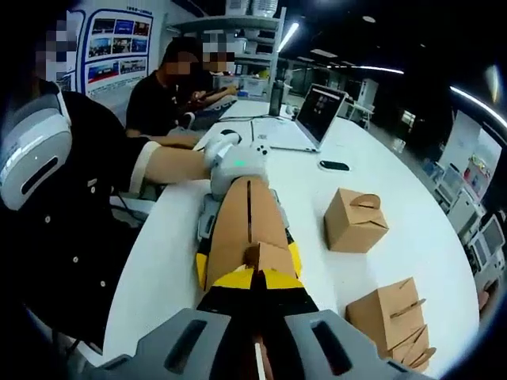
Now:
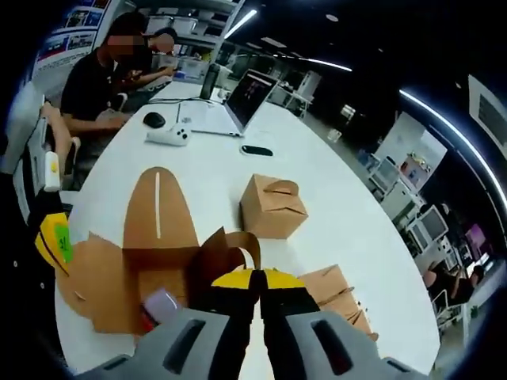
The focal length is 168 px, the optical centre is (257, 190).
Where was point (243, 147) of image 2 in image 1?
[321, 162]
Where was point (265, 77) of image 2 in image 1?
[332, 91]
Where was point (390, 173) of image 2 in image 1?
[455, 182]
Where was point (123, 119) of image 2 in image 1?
[195, 137]
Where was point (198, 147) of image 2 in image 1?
[278, 163]
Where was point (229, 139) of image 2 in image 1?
[306, 155]
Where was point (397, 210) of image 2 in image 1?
[461, 224]
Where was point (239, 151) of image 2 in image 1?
[318, 166]
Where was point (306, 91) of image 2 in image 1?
[366, 100]
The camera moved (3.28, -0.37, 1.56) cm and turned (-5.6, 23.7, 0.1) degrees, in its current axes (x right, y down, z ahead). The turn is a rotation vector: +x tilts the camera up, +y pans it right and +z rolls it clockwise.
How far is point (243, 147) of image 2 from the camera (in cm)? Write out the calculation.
Same point in image 1: (321, 162)
Lens distortion: small
With the camera's turn undone = (321, 162) rotated by (5.6, -23.7, -0.1) degrees = (249, 147)
Parallax in x = 249 − 243 = 6 px, too small to triangulate
Depth by eye ≈ 53.9 cm
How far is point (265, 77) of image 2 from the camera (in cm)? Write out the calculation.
Same point in image 1: (332, 91)
Lens distortion: too large to triangulate
Depth by eye ≈ 54.6 cm
